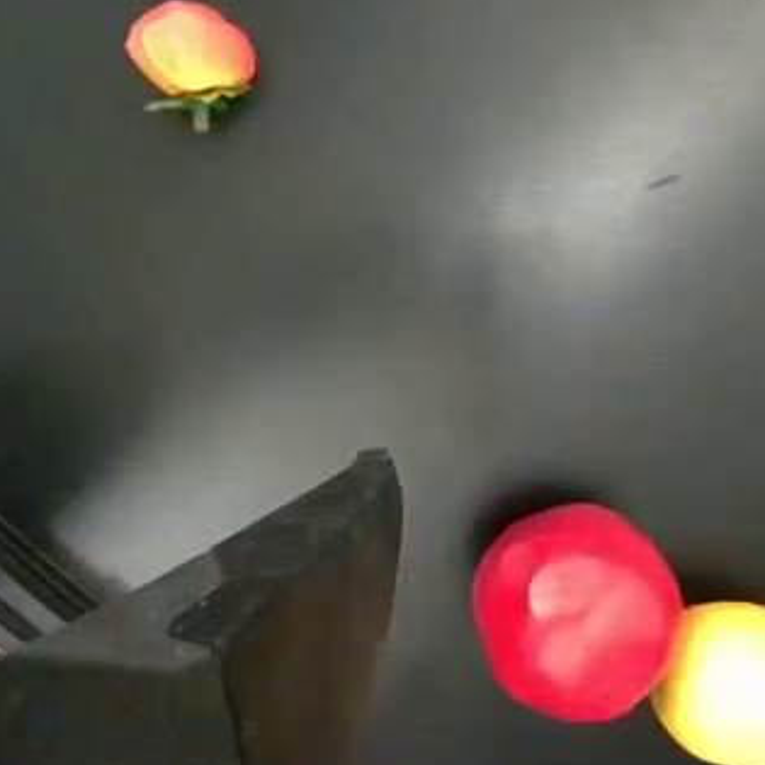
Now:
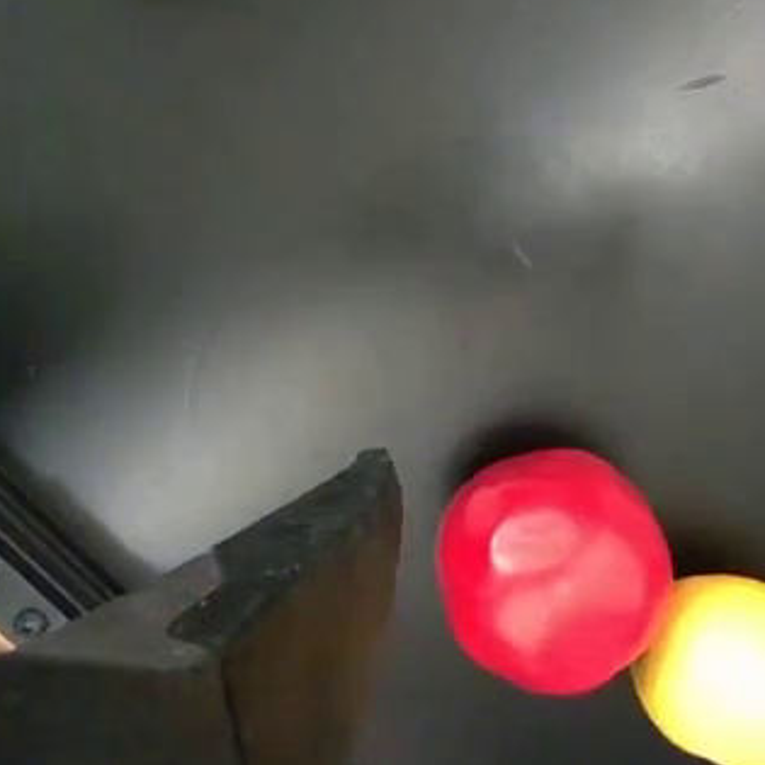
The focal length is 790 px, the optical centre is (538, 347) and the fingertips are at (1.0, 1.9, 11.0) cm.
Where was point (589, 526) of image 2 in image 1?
[609, 568]
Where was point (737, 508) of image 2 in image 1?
[732, 540]
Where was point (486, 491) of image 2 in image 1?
[517, 546]
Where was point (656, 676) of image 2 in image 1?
[675, 695]
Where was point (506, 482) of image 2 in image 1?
[533, 536]
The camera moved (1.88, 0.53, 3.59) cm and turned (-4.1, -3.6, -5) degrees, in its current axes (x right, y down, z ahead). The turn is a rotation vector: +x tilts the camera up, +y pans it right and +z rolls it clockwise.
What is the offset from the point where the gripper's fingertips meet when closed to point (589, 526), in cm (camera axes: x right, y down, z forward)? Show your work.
Match in image 1: (609, 568)
Lens distortion: small
Corrected for the turn = (609, 568) rotated by (4.1, 3.6, 5) degrees = (641, 517)
Parallax in x = 641 - 589 = 52 px
Pixels from centre = 641 - 538 = 103 px
Depth = (focal length * move right - pixels from centre * move ahead) / parallax = (790 * 1.88 - 103 * 3.59) / 52 = (1485.2 - 369.77) / 52 = 1115.43 / 52 = 21.5 cm
Right of the camera = (x - centre x) * depth / focal length = (589 - 538) * 21.5 / 790 = 1.4 cm
Down from the camera = (y - centre y) * depth / focal length = (526 - 347) * 21.5 / 790 = 4.9 cm
From the fingertips = (right, down, depth) - fingertips = (1.4, 4.9, 21.5) - (1.0, 1.9, 11.0) = (0.4, 3.0, 10.5) cm
Between the fingers? no
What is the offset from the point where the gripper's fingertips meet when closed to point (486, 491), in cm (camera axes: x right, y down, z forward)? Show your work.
Match in image 1: (517, 546)
Lens distortion: small
Corrected for the turn = (517, 546) rotated by (4.1, 3.6, 5) degrees = (552, 486)
Parallax in x = 552 - 486 = 66 px
Pixels from centre = 552 - 538 = 14 px
Depth = (focal length * move right - pixels from centre * move ahead) / parallax = (790 * 1.88 - 14 * 3.59) / 66 = (1485.2 - 50.26) / 66 = 1434.94 / 66 = 21.7 cm
Right of the camera = (x - centre x) * depth / focal length = (486 - 538) * 21.7 / 790 = -1.4 cm
Down from the camera = (y - centre y) * depth / focal length = (491 - 347) * 21.7 / 790 = 4.0 cm
From the fingertips = (right, down, depth) - fingertips = (-1.4, 4.0, 21.7) - (1.0, 1.9, 11.0) = (-2.4, 2.1, 10.7) cm
Between the fingers? no
